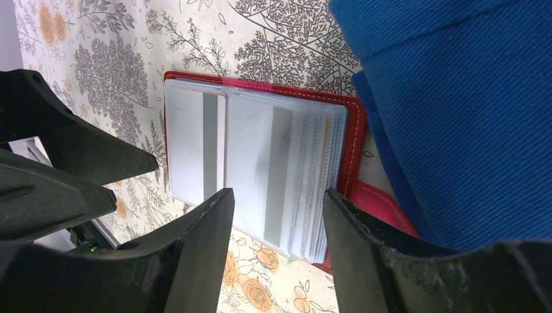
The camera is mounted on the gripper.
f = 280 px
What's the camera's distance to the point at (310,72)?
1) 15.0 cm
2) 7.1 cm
1
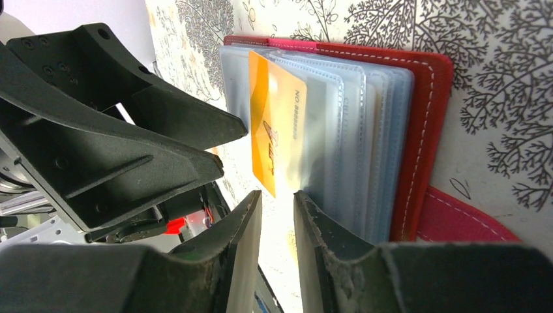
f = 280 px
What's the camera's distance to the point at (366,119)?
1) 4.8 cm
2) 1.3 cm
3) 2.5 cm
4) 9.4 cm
4
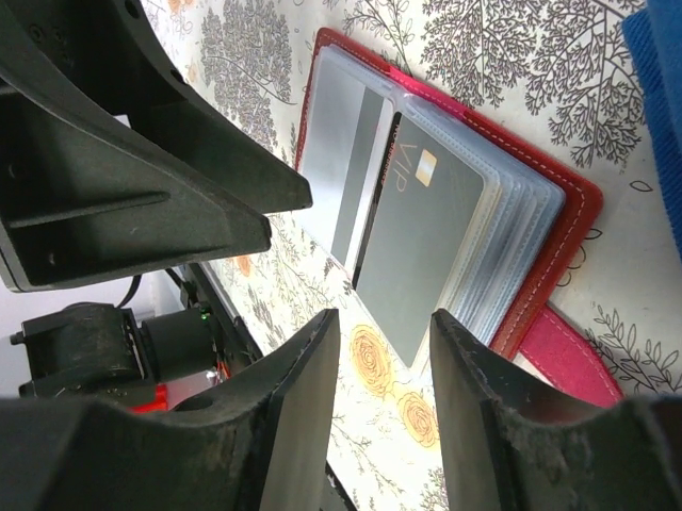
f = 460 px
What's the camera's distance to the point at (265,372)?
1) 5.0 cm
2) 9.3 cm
2
